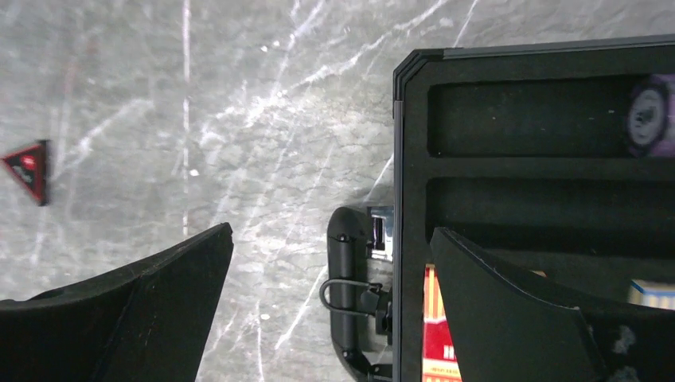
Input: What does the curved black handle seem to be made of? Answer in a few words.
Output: Black plastic or rubber
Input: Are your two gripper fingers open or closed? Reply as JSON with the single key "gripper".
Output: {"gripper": "open"}
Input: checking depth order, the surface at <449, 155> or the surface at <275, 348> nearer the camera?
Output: The surface at <449, 155>.
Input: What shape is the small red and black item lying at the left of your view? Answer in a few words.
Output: A triangle
